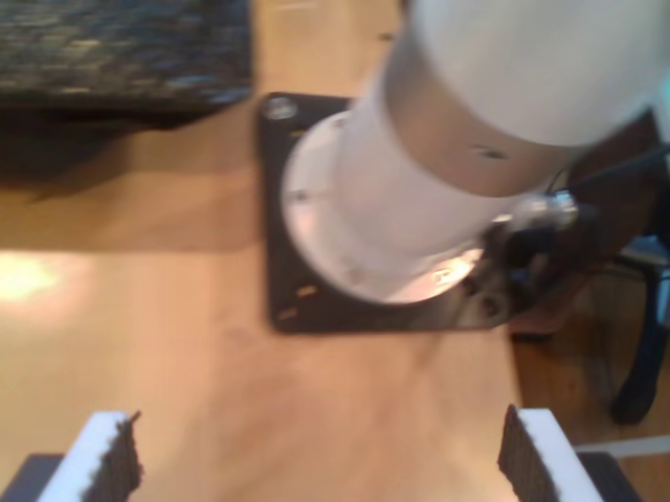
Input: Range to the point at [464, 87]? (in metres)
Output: 0.195
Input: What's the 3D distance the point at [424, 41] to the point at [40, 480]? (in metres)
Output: 0.158
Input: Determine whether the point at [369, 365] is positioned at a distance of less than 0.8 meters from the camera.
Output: Yes
